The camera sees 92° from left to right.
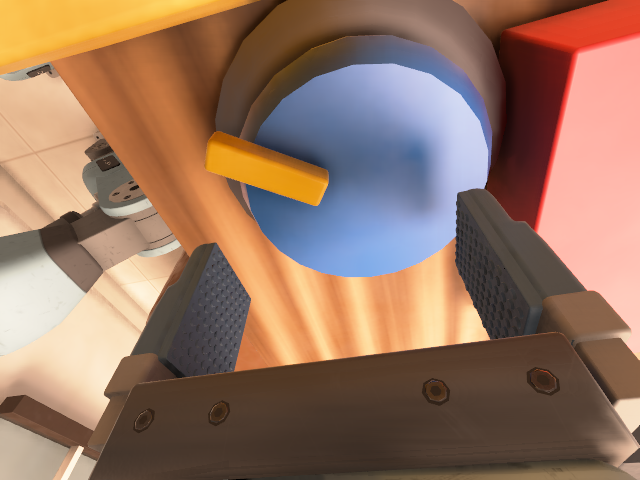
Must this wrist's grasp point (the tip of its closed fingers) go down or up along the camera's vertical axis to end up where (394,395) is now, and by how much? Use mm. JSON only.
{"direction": "down", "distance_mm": 23}

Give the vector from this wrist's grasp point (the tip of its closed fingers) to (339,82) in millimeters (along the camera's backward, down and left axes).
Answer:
(17, -64, 1)

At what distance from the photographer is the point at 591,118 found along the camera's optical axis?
0.121m

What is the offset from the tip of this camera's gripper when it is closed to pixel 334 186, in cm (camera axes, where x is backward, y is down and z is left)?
(-1.1, -3.0, 0.1)

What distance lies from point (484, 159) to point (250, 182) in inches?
3.93

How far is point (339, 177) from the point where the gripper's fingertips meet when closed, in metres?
0.035

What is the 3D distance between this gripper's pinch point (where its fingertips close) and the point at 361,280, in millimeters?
143

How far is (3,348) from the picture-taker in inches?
17.83

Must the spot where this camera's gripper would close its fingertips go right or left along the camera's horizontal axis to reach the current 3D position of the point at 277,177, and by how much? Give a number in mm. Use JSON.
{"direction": "left", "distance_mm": 25}

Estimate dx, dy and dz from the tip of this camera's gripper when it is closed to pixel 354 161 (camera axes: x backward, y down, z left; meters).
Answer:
(-0.003, -0.040, -0.007)

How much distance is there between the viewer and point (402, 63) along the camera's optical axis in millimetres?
111

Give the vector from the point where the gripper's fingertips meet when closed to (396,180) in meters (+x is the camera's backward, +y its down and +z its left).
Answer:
(-0.008, -0.032, -0.027)

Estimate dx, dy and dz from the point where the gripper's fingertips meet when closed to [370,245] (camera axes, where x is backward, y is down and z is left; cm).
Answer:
(-3.3, -0.3, -1.9)

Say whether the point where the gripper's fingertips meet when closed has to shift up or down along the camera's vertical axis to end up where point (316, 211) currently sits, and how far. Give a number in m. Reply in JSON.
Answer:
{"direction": "up", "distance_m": 0.020}

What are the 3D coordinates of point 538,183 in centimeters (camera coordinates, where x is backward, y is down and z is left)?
(-14.5, -2.6, -10.2)

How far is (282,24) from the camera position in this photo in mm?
134

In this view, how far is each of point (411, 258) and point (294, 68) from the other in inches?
4.30

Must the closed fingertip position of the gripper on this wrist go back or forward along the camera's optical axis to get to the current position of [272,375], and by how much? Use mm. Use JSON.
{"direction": "back", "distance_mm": 64}

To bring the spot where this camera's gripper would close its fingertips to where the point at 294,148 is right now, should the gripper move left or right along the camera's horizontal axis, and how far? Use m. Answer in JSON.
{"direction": "left", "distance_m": 0.019}

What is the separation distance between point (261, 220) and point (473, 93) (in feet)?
0.354
